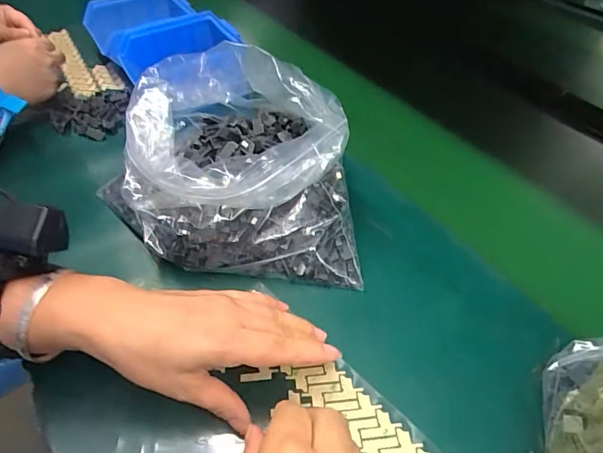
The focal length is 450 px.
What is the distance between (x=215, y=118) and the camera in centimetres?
42.7

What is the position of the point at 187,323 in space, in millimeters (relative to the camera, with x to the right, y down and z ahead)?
(-67, 57, 267)

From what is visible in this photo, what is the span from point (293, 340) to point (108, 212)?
0.834 feet

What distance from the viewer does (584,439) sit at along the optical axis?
0.804 ft

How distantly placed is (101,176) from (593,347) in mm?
455

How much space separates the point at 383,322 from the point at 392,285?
0.036m

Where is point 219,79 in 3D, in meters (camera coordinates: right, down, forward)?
(-0.081, -0.146, 0.450)

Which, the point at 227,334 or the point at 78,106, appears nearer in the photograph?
the point at 227,334

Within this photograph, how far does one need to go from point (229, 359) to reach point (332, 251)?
0.142 metres

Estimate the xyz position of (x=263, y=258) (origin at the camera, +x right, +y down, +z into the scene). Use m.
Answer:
(-0.031, 0.027, 0.370)

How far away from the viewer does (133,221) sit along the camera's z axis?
410 mm

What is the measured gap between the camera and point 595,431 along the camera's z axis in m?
0.243

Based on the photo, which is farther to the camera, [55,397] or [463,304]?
[463,304]

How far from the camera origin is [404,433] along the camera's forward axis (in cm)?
28.7

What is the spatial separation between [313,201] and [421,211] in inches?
4.32

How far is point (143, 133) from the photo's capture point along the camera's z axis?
0.366 metres

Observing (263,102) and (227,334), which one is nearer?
(227,334)

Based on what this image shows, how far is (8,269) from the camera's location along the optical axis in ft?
0.886

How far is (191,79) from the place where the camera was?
0.439m

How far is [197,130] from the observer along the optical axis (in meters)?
0.416

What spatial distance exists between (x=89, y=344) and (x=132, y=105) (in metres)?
0.203

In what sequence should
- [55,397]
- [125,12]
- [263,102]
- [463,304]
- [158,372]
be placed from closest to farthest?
[158,372] < [55,397] < [463,304] < [263,102] < [125,12]

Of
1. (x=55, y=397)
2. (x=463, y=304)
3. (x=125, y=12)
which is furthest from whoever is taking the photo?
(x=125, y=12)
